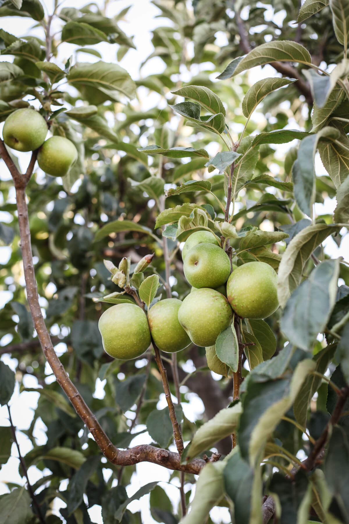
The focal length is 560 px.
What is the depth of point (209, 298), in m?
0.626
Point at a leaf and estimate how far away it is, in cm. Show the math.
Pixel: (267, 408)
Edge pixels: (242, 455), (305, 359)
Apparent span = √((305 − 242)² + (455 − 359)²) = 115 px
Actual span ≈ 9.9 cm
Distance from the camera = focal length × actual span ÷ apparent span = 560 × 9.9 ÷ 115 = 48.2 cm
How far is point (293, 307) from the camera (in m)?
0.505
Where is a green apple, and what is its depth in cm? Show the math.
Pixel: (204, 316)
Edge pixels: (199, 345), (210, 288)
Apparent span = √((210 − 199)² + (345 − 288)²) = 58 px
Actual span ≈ 6.4 cm
Distance from the camera = focal length × actual span ÷ apparent span = 560 × 6.4 ÷ 58 = 61.8 cm
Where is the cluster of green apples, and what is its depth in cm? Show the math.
Pixel: (195, 306)
Edge pixels: (104, 345), (271, 267)
Apparent span = √((271 − 104)² + (345 − 267)²) = 184 px
Actual span ≈ 21.1 cm
Distance from the camera = focal length × actual span ÷ apparent span = 560 × 21.1 ÷ 184 = 64.2 cm
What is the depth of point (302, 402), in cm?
56.3
